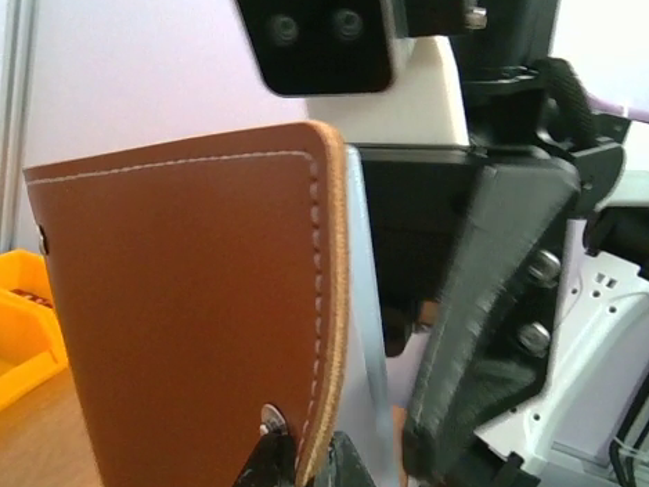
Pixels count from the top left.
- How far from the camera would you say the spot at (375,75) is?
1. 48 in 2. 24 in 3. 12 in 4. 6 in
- 4
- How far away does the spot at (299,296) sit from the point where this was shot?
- 4 in
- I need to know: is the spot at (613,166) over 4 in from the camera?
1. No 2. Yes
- 2
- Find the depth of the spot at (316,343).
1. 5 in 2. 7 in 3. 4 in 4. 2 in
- 3
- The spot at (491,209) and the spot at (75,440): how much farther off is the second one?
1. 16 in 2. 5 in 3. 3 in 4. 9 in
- 1
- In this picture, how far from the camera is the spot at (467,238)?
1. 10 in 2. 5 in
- 2
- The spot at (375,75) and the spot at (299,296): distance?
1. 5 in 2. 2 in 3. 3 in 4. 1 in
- 3
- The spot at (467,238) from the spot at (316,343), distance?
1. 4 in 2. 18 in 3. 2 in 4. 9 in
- 3
